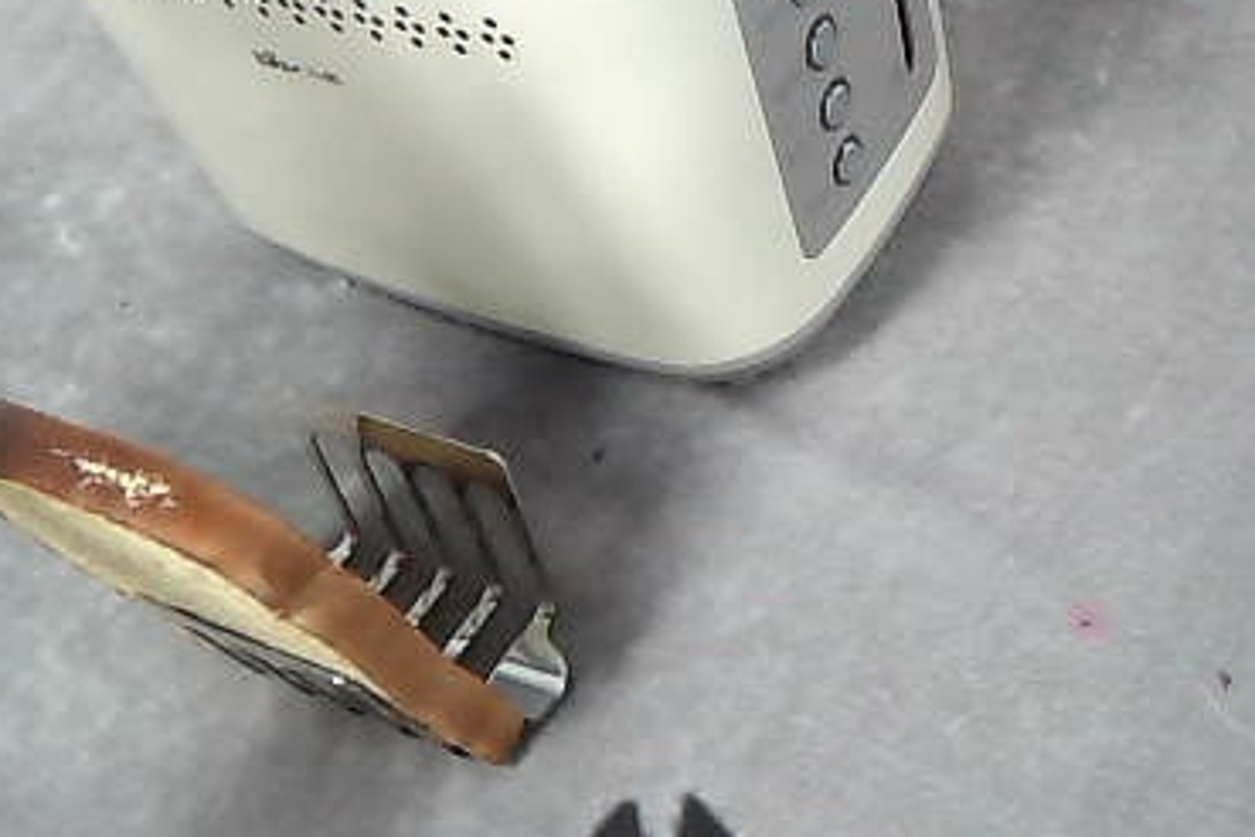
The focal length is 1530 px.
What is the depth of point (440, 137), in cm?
40.8
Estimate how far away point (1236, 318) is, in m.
0.438
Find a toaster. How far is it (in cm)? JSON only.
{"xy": [545, 28], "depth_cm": 35.0}
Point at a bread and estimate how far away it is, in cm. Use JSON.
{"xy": [151, 529], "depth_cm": 30.0}
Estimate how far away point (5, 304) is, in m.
0.588
